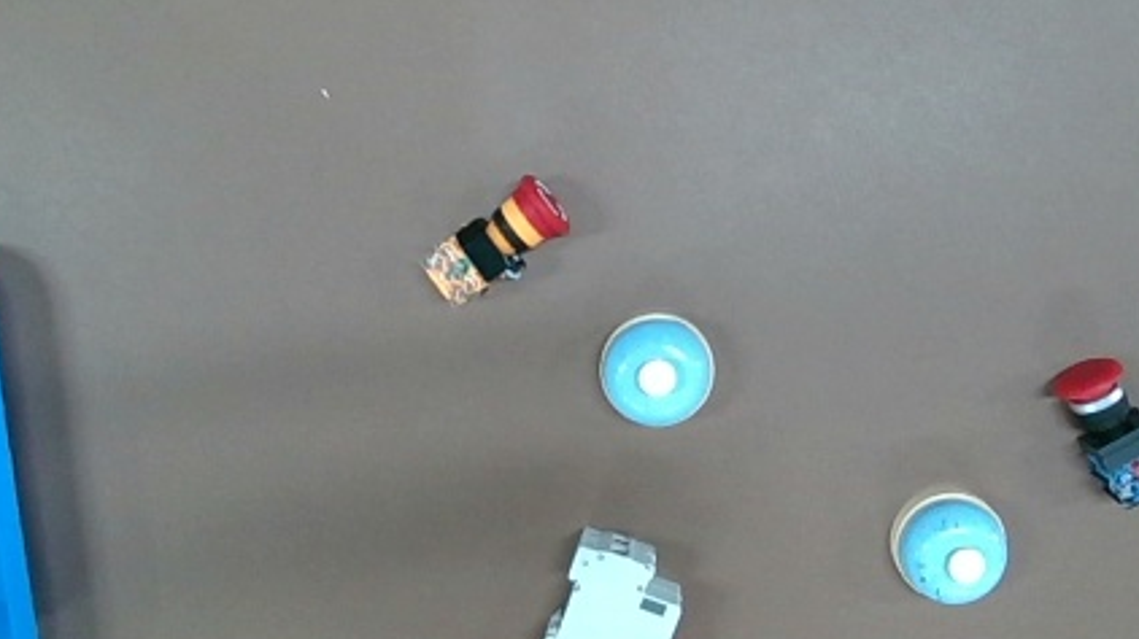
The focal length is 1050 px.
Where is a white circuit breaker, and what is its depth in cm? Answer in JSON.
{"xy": [616, 621], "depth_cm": 57.5}
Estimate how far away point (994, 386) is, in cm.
59.1
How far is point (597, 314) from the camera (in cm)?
59.0
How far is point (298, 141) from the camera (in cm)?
58.1
